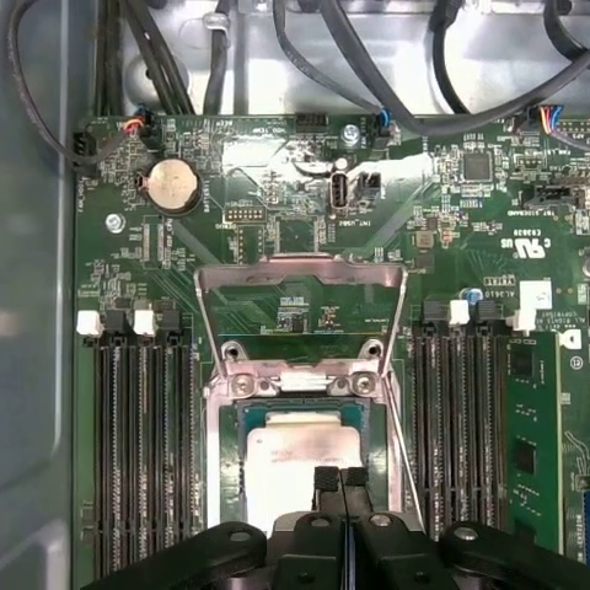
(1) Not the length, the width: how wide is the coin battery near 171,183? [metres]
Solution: 0.023 metres.
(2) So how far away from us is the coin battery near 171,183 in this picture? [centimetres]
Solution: 18.9 centimetres.
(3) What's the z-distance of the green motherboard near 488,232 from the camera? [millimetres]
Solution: 197 millimetres.
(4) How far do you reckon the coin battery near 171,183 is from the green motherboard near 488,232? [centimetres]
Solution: 12.7 centimetres.
